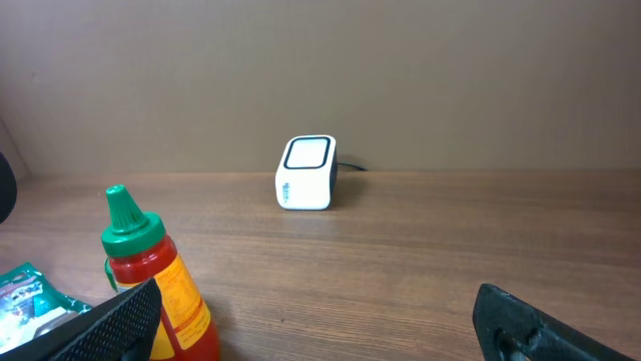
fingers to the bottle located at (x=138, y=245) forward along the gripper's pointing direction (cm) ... 10.5
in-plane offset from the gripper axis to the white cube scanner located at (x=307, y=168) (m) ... left 0.018 / down 0.128
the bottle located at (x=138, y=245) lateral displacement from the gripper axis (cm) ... left 12.0
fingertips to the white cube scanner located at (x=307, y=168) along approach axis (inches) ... 15.9
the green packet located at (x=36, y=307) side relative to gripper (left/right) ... left
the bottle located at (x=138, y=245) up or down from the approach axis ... down
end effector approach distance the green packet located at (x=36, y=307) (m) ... 0.192
